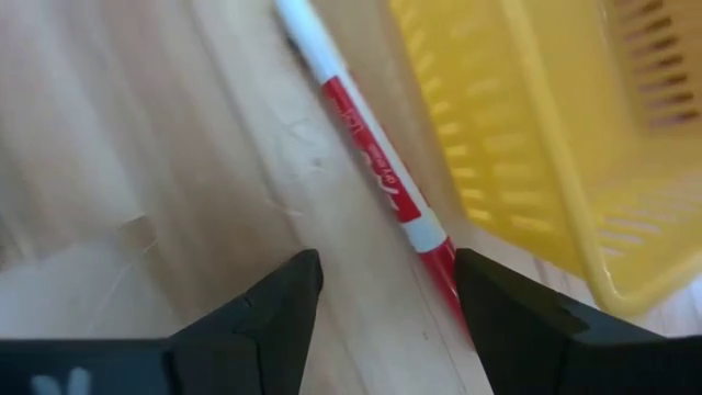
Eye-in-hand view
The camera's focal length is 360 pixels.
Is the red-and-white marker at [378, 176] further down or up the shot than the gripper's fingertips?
Up.
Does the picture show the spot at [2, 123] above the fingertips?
Yes.
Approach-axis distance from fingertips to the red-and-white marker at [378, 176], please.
~0.007 m.
